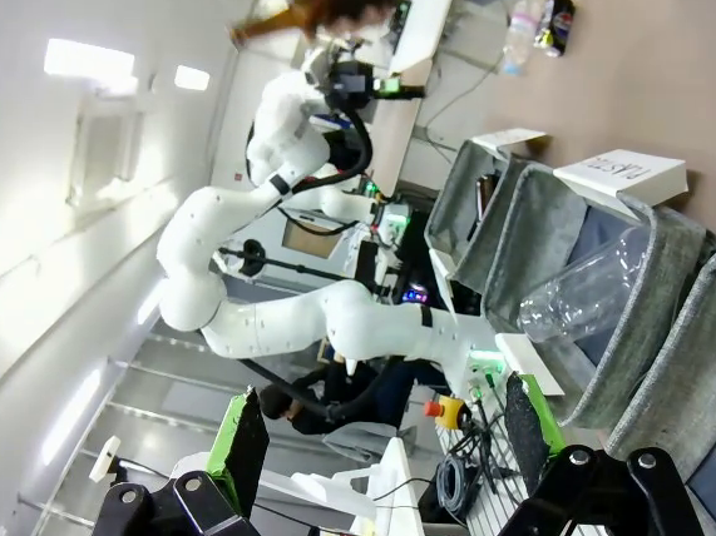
<question>What is the distance between the camera and point (119, 157)?
Options: 3161 mm | 4991 mm | 7881 mm | 2002 mm</question>
<answer>3161 mm</answer>
<question>What is the distance between the camera and point (267, 326)?
Options: 1765 mm | 874 mm | 432 mm</question>
<answer>874 mm</answer>
<question>What is the distance between the camera and point (505, 345)?
Options: 532 mm | 997 mm | 1868 mm | 284 mm</question>
<answer>532 mm</answer>
<question>What is the distance between the camera and point (660, 445)?
Options: 150 mm | 305 mm | 622 mm | 1267 mm</question>
<answer>305 mm</answer>
<question>What is the distance between the camera and point (257, 313)?
Options: 876 mm | 1330 mm | 2018 mm</question>
<answer>876 mm</answer>
